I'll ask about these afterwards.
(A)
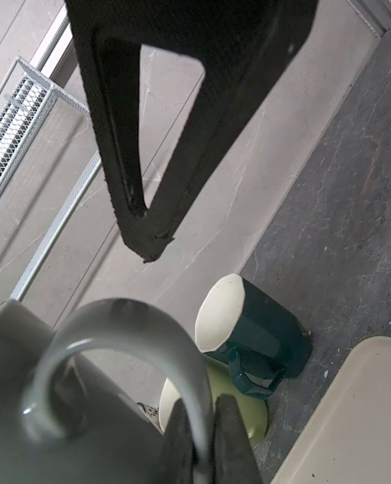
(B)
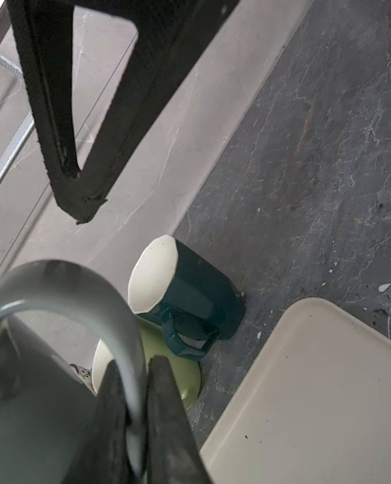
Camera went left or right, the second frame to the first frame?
left
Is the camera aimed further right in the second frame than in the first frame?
yes
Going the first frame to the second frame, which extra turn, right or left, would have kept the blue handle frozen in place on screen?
left
